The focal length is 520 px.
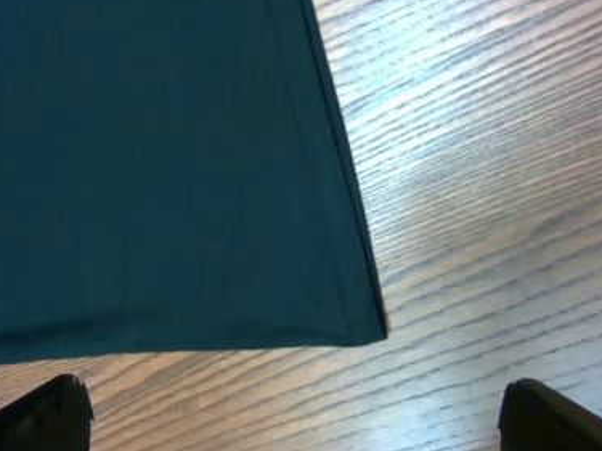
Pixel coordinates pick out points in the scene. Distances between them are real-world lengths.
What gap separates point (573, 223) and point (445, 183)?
0.064 m

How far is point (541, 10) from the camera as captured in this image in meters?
0.241

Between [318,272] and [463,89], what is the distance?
4.87 inches

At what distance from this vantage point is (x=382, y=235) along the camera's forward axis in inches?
11.14

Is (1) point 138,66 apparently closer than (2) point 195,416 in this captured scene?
Yes

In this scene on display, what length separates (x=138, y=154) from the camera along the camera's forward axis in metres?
0.317

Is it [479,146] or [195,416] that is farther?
[195,416]

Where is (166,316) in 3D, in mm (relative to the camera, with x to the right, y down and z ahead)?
(-86, 58, 331)

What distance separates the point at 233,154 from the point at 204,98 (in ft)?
0.119

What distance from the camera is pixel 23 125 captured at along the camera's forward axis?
33.8 centimetres

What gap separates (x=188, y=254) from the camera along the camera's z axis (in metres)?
0.318

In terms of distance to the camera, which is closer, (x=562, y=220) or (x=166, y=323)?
(x=562, y=220)

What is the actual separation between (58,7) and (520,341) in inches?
13.01

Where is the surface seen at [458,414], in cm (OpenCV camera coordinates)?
(8.6, 10.4, 28.9)

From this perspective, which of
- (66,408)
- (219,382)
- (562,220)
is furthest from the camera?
(219,382)

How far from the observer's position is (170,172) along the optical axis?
0.312m

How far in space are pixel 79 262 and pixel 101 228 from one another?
0.031m

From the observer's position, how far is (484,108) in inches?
10.10

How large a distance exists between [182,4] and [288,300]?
0.592ft

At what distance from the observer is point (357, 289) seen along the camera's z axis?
292 mm

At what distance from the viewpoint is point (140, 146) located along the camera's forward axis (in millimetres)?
315

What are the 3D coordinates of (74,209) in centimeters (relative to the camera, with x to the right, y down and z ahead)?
(-14.8, -1.1, 33.7)

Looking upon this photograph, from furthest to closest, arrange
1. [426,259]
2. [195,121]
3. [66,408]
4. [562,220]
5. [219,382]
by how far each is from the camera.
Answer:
[219,382] → [195,121] → [426,259] → [562,220] → [66,408]
